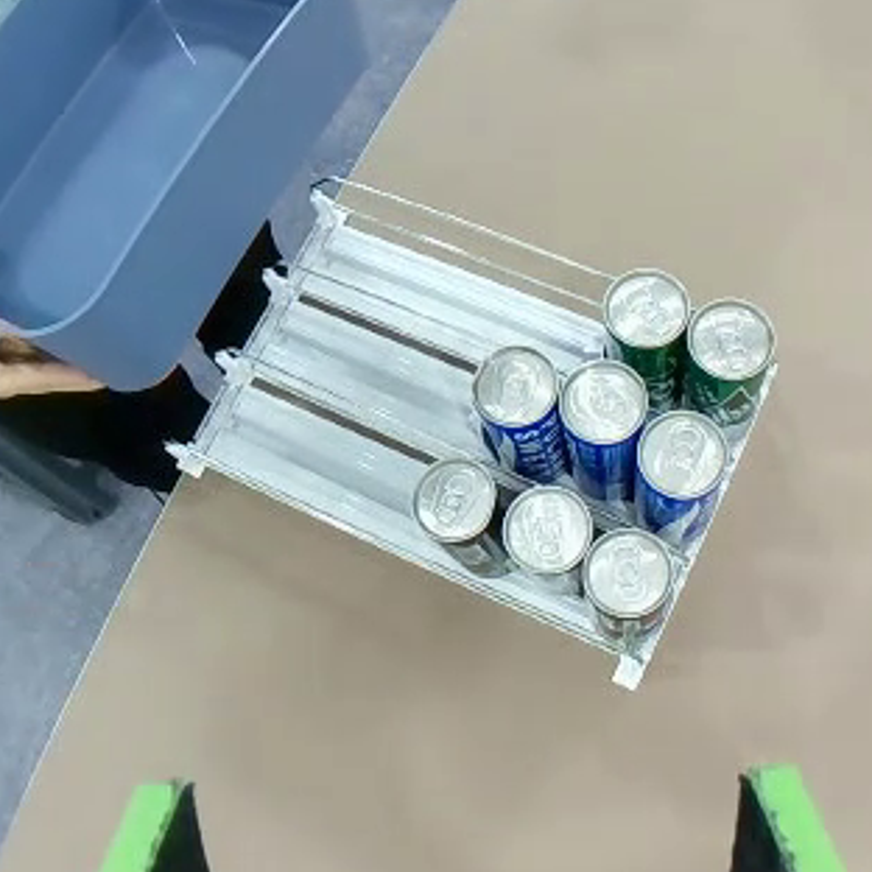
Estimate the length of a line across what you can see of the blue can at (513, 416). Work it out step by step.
Real size ≈ 4.4 cm
Opposite edges: (482, 420), (556, 411)
Size in pixels = √((556 - 482)² + (420 - 411)²) = 75 px
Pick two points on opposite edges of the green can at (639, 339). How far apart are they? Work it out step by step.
Real size ≈ 4.5 cm
Opposite edges: (607, 339), (683, 339)
Size in pixels = 683 - 607 = 76 px
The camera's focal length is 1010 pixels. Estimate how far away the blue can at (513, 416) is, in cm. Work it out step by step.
Depth = focal length · real size / size in pixels = 1010 · 4.4 / 75 = 59.3 cm
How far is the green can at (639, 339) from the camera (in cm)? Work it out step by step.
Depth = focal length · real size / size in pixels = 1010 · 4.5 / 76 = 59.8 cm
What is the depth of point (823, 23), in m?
0.783
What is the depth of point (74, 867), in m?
0.689
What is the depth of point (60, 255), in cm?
57.4
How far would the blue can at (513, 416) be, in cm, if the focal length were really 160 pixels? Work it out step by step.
Depth = focal length · real size / size in pixels = 160 · 4.4 / 75 = 9.4 cm
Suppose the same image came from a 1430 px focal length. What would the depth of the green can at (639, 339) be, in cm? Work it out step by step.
Depth = focal length · real size / size in pixels = 1430 · 4.5 / 76 = 84.7 cm
